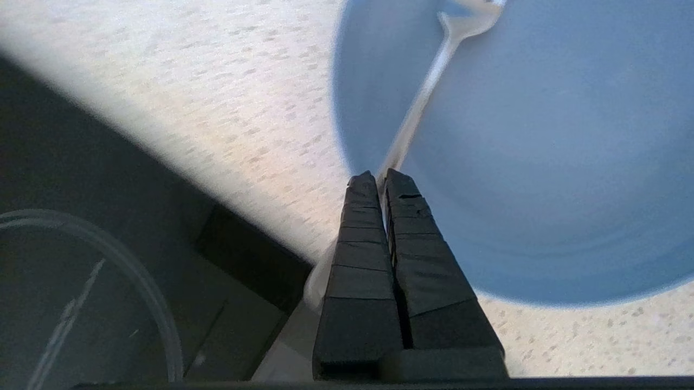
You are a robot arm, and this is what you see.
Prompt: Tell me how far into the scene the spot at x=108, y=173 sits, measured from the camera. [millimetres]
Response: The depth is 220 mm.

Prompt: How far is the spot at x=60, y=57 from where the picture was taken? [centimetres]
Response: I'd estimate 21.9 cm.

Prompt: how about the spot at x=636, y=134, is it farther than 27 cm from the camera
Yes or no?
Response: No.

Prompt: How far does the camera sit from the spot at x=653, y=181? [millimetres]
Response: Somewhere near 164 mm.

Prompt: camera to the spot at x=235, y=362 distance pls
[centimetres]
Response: About 22.4 cm from the camera.

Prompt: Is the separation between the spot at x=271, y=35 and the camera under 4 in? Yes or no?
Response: No.

